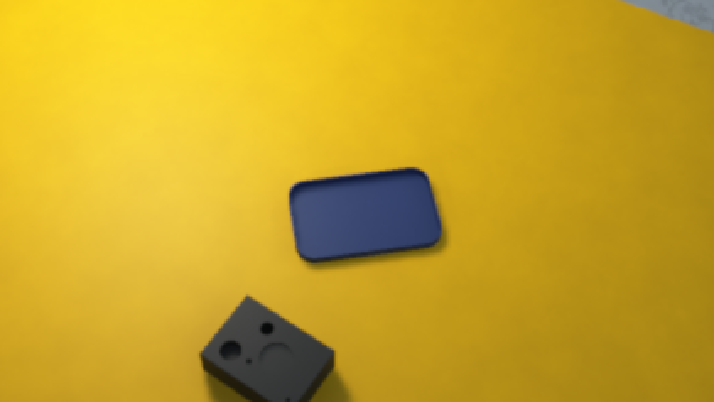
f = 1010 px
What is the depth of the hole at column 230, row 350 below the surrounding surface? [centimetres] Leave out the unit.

1.3

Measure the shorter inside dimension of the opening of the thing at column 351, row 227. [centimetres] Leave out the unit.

11.3

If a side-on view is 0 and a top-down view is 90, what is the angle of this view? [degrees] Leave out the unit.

58

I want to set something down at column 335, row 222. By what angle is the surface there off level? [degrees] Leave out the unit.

0

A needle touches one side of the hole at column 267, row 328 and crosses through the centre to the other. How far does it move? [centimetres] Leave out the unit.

1.6

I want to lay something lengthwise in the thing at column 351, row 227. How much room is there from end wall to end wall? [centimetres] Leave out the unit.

18.3

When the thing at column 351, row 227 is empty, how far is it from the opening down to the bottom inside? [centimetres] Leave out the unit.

1.1

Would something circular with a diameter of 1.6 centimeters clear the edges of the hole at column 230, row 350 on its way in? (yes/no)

yes

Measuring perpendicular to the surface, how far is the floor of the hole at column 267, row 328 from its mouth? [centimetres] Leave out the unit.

2.7

